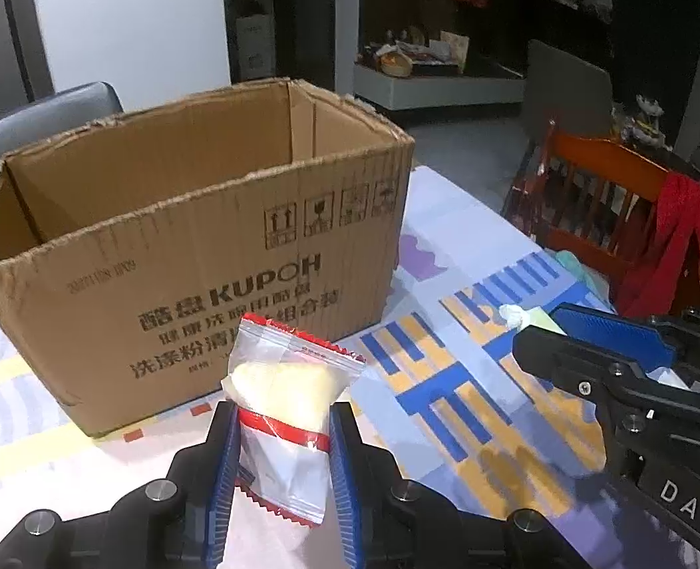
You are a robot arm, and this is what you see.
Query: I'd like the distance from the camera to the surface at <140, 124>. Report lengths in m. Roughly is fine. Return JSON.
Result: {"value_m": 0.25}
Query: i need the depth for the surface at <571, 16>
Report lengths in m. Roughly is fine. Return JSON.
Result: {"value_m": 2.24}
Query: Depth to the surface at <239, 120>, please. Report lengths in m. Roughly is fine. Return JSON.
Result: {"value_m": 0.29}
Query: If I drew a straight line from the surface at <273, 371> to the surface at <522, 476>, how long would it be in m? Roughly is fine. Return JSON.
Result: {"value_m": 0.20}
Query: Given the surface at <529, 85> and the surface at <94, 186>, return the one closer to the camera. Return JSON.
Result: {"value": "surface at <94, 186>"}
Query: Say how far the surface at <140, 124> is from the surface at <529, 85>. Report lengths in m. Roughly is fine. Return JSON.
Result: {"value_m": 1.47}
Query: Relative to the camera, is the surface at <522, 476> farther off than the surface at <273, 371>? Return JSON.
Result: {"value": true}
